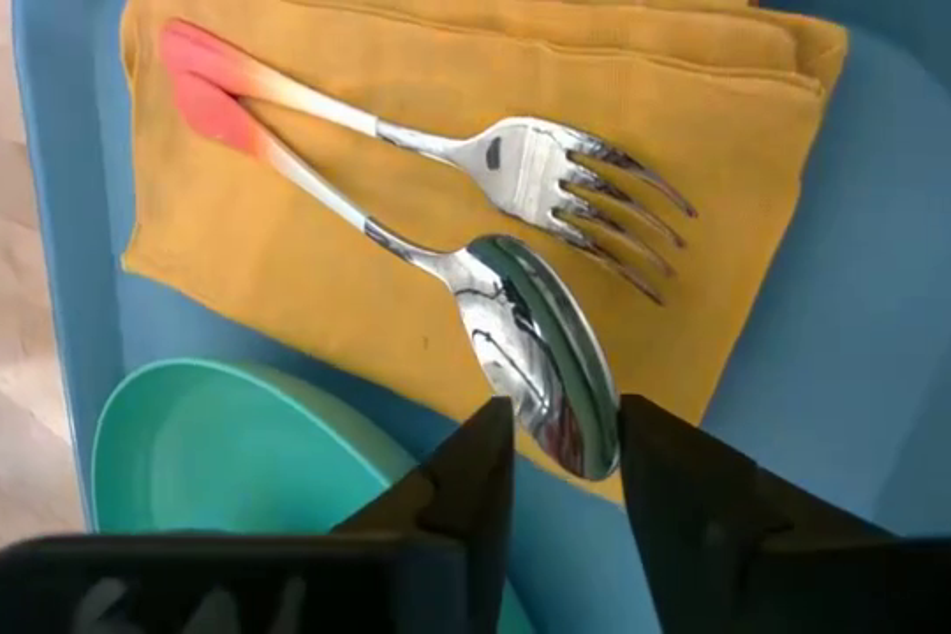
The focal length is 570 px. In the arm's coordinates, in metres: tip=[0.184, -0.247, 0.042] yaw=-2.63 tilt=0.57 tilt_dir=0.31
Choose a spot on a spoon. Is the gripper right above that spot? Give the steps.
Spoon: pixel (532, 360)
Spot straight below the gripper: (563, 418)
Offset right in the image ≈ -0.007 m
Offset up in the image ≈ 0.011 m
Image right, in the arm's axes = (cos(yaw), sin(yaw)) = (cos(-2.63), sin(-2.63)) = (-0.872, -0.490)
Image up, in the arm's axes = (-sin(yaw), cos(yaw)) = (0.490, -0.872)
Move = offset right * image right + offset up * image up = -0.007 * (-0.872, -0.490) + 0.011 * (0.490, -0.872) = (0.011, -0.006) m
Target = tip + move = (0.184, -0.247) + (0.011, -0.006) = (0.195, -0.253) m
Distance to move = sqrt(0.011^2 + (-0.006)^2) = 0.013 m
Lined up (within 0.02 m)? 0.013 < 0.02, so yes
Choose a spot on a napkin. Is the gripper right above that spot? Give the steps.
Napkin: pixel (472, 196)
Spot straight below the gripper: (563, 418)
Offset right in the image ≈ -0.042 m
Offset up in the image ≈ 0.040 m
Image right, in the arm's axes = (cos(yaw), sin(yaw)) = (cos(-2.63), sin(-2.63)) = (-0.872, -0.490)
Image up, in the arm's axes = (-sin(yaw), cos(yaw)) = (0.490, -0.872)
Move = offset right * image right + offset up * image up = -0.042 * (-0.872, -0.490) + 0.040 * (0.490, -0.872) = (0.056, -0.014) m
Target = tip + move = (0.184, -0.247) + (0.056, -0.014) = (0.240, -0.261) m
Distance to move = sqrt(0.056^2 + (-0.014)^2) = 0.058 m
Lined up (within 0.02 m)? 0.058 >= 0.02, so no
